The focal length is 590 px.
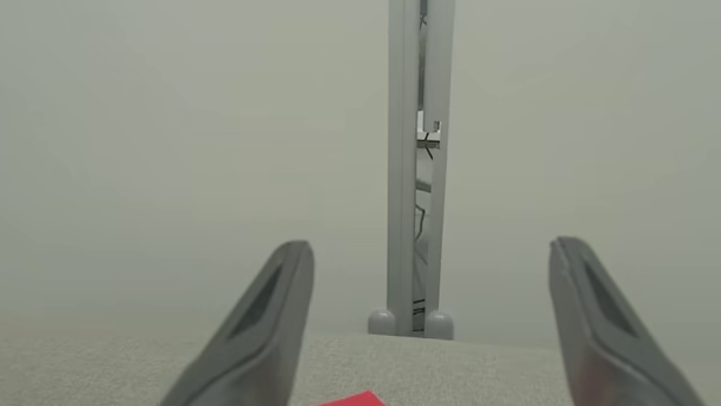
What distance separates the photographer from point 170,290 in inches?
33.45

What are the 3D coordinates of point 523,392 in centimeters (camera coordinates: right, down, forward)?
(11.4, 13.2, 40.0)

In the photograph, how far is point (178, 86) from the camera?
76.2 cm

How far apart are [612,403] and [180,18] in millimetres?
751

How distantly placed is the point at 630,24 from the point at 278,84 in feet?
1.37

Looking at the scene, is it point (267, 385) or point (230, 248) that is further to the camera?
point (230, 248)

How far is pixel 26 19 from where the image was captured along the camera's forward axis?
0.78 metres

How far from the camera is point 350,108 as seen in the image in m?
0.72

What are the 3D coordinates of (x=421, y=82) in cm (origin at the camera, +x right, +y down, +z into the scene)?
(7.5, -14.8, 71.0)

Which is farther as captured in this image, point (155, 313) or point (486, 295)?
point (155, 313)

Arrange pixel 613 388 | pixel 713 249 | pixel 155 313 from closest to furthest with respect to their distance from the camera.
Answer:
pixel 613 388, pixel 713 249, pixel 155 313

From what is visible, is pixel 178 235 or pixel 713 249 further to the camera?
pixel 178 235

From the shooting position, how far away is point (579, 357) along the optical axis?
8.5 centimetres

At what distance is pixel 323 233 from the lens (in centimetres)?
77.4

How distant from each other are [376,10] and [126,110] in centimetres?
35.0

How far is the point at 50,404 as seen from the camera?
15.40 inches

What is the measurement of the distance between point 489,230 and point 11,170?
0.65 metres

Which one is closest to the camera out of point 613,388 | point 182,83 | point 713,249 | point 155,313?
point 613,388

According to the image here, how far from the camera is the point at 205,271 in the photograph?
0.83 m

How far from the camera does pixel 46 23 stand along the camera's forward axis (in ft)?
2.55

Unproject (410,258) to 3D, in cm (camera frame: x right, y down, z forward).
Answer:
(6.7, 7.1, 76.9)

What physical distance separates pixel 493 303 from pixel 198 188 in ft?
1.37

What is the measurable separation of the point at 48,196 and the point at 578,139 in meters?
0.71
